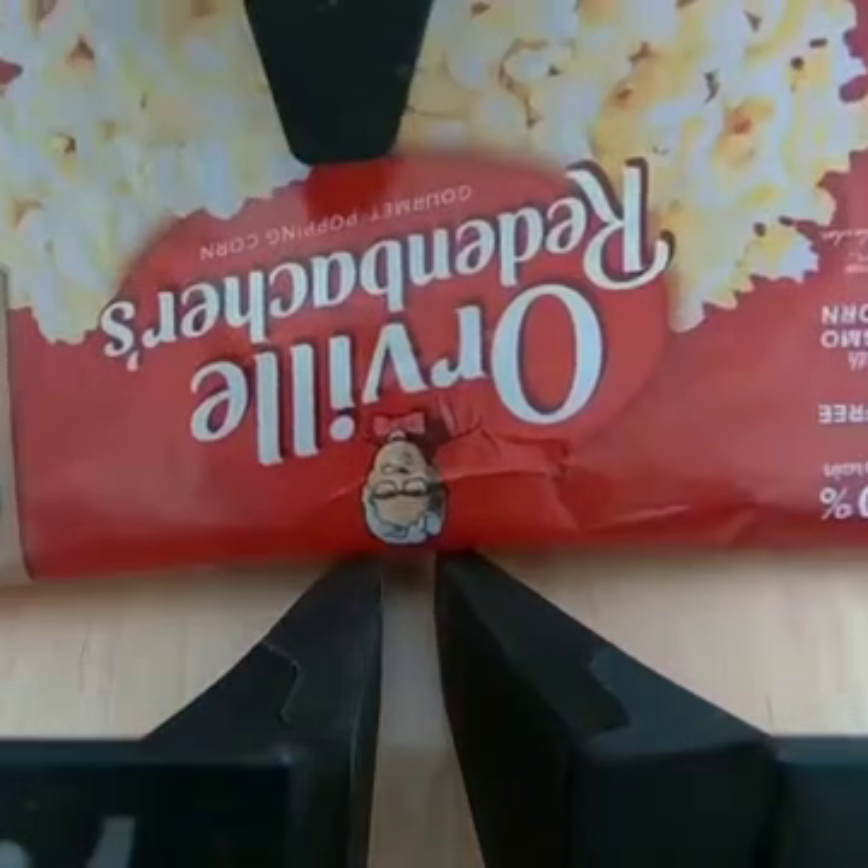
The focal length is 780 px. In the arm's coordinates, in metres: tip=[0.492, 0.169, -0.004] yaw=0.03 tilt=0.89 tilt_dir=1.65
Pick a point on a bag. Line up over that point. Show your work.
Bag: at (406, 288)
Where the gripper would land: (419, 571)
Gap right in the image ≈ -0.001 m
Gap up in the image ≈ 0.025 m
Image right, in the arm's axes = (cos(yaw), sin(yaw)) = (cos(0.03), sin(0.03)) = (1.000, 0.030)
Image up, in the arm's axes = (-sin(yaw), cos(yaw)) = (-0.030, 1.000)
Move = gap right · image right + gap up · image up = -0.001 · (1.000, 0.030) + 0.025 · (-0.030, 1.000) = (-0.002, 0.025) m
New position = tip + move = (0.492, 0.169) + (-0.002, 0.025) = (0.490, 0.194) m
Length of the move = √((-0.002)² + 0.025²) = 0.025 m
Lined up before the move (within 0.02 m)? 0.025 ≥ 0.02, so no
